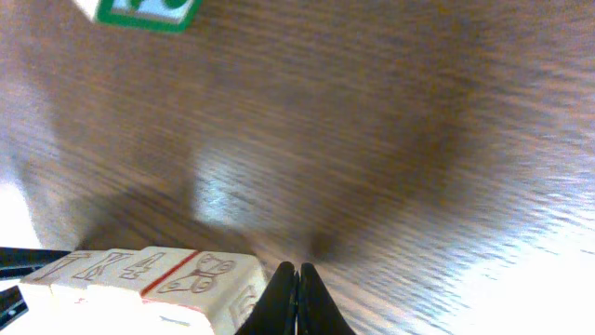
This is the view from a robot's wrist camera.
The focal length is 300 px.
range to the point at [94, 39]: 11.9 centimetres.
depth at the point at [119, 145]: 13.0 centimetres.
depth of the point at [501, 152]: 7.0 centimetres.
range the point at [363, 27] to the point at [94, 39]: 10.7 centimetres.
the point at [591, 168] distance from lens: 6.4 centimetres.
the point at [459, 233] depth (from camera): 8.0 centimetres.
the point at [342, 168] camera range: 8.9 centimetres.
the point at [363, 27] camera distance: 7.6 centimetres.
